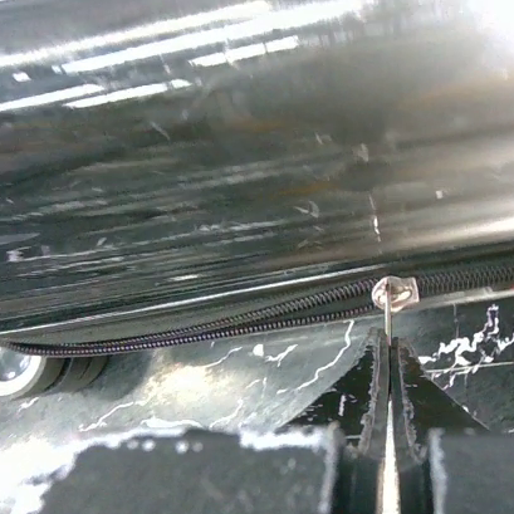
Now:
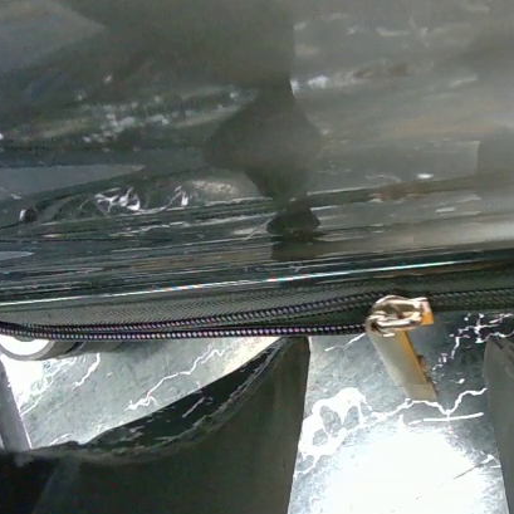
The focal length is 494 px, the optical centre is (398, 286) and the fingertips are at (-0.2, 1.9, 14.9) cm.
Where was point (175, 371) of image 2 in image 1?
[130, 400]
